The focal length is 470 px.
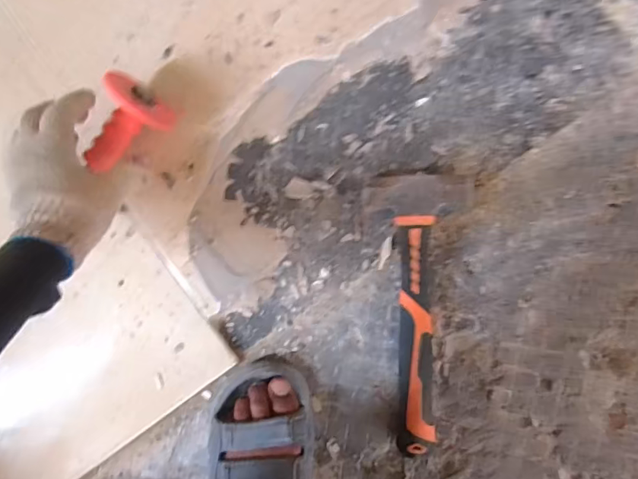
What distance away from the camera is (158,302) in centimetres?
51.0

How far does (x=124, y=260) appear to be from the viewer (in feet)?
1.689

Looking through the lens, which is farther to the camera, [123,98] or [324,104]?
[324,104]

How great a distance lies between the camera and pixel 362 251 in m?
0.500

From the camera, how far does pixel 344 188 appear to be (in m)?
0.501

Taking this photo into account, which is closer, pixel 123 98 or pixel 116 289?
pixel 123 98

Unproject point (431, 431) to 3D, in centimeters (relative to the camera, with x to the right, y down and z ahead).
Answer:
(11.3, 19.5, 47.3)

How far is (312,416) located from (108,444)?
243 mm

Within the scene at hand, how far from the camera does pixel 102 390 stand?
1.718ft

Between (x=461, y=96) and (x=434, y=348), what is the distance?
25.9 centimetres

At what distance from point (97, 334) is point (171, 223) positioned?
15.9 centimetres

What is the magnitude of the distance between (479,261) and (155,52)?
40.8cm

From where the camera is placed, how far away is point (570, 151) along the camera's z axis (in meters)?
0.482

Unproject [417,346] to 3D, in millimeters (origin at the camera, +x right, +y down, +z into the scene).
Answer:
(97, 107, 465)

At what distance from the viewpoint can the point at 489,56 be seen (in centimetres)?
48.8

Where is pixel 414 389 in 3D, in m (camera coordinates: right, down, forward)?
(0.095, 0.151, 0.468)

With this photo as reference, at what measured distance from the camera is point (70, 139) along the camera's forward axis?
426 millimetres

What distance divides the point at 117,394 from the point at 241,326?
0.169 m

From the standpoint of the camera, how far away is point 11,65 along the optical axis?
52.0 centimetres

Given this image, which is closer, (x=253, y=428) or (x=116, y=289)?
(x=253, y=428)

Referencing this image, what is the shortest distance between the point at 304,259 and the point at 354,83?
190 mm
